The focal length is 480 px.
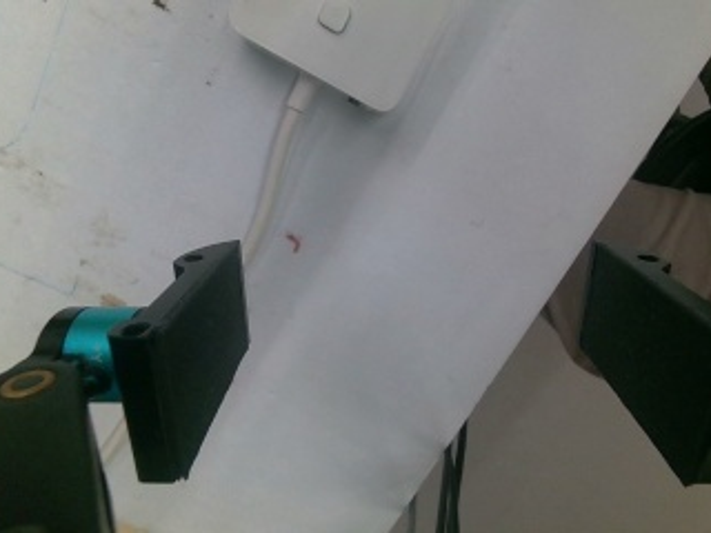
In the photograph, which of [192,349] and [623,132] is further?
[623,132]

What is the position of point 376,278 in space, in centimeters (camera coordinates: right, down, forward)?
(1.2, 0.7, 27.4)

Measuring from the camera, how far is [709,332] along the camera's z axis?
0.072 m

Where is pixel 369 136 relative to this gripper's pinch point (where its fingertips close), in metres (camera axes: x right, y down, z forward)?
(-0.006, -0.075, 0.142)

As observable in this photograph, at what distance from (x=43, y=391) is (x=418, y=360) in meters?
0.240

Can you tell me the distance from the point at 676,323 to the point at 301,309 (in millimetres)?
218

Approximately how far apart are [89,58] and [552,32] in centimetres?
23.5

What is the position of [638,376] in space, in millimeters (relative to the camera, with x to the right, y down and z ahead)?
(54, 21, 90)

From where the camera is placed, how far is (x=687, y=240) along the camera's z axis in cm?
38.3

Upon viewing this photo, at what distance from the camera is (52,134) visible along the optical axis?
25.5 cm

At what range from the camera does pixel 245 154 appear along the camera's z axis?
25.7 centimetres

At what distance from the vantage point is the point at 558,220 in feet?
0.856

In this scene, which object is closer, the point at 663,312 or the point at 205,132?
the point at 663,312

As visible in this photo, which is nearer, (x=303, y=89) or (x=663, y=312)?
(x=663, y=312)

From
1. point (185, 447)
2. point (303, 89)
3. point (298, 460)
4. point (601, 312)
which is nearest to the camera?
point (185, 447)

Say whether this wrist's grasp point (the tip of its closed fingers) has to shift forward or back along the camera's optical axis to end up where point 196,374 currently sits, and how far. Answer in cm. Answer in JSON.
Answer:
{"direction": "back", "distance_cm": 2.8}

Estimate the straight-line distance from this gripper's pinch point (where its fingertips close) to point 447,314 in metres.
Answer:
0.172

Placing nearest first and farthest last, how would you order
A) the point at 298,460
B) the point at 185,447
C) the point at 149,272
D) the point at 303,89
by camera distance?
1. the point at 185,447
2. the point at 303,89
3. the point at 149,272
4. the point at 298,460

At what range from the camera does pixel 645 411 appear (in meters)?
0.088

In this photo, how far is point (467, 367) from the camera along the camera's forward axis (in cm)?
28.7

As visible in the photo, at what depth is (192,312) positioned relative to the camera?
0.271ft

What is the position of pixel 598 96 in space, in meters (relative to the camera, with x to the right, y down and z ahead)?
(0.126, -0.088, 0.245)

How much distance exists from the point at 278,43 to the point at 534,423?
3.279ft

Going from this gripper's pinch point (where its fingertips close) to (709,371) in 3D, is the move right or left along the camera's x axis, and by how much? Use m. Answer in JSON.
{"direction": "right", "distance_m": 0.041}

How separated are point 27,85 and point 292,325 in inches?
7.31

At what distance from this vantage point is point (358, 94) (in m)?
0.219

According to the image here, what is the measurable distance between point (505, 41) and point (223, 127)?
0.498 feet
